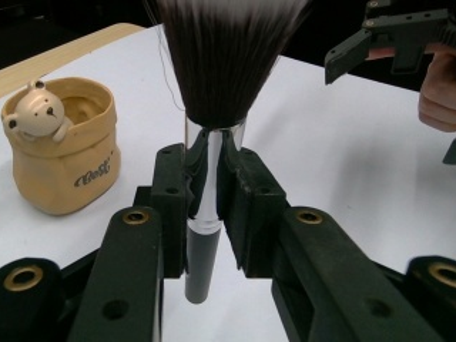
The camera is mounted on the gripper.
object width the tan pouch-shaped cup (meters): 0.072
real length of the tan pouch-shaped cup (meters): 0.102
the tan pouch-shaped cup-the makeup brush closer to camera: makeup brush
